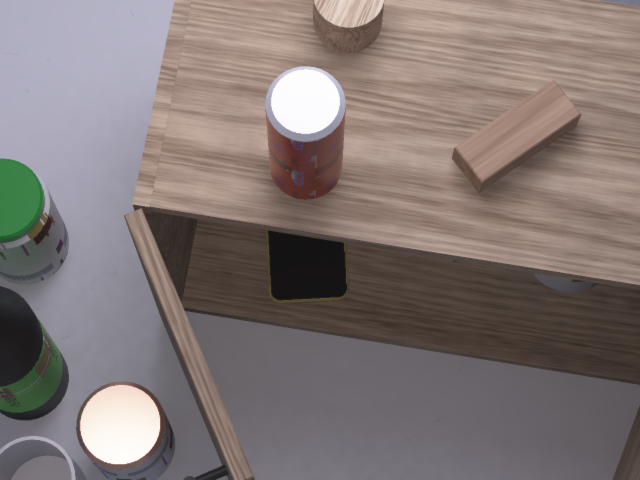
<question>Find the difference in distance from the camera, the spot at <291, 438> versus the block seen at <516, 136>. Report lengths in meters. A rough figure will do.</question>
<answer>By about 0.3 m.</answer>
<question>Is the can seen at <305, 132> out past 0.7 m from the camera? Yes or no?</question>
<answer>Yes.</answer>
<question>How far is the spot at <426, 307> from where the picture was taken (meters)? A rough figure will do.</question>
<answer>Depth: 1.5 m.</answer>
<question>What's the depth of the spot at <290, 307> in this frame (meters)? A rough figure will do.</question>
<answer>Depth: 1.5 m.</answer>
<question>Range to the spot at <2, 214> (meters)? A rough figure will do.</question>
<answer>Looks like 1.4 m.</answer>
